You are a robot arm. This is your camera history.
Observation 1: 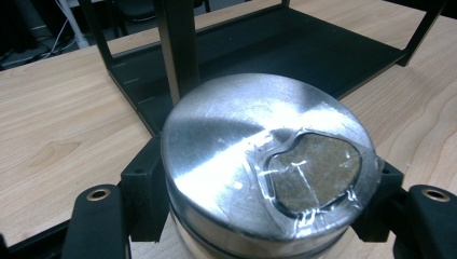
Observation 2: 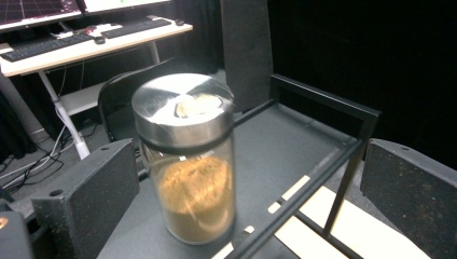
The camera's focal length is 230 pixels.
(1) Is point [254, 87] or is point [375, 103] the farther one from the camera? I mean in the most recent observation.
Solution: point [254, 87]
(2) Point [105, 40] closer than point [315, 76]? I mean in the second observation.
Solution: no
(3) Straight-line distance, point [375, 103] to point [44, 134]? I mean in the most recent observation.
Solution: 225.7 centimetres
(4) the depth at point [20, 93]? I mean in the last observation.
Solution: 164.4 centimetres
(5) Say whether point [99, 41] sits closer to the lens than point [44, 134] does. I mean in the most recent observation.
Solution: yes
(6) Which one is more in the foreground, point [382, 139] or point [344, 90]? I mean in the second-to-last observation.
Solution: point [382, 139]
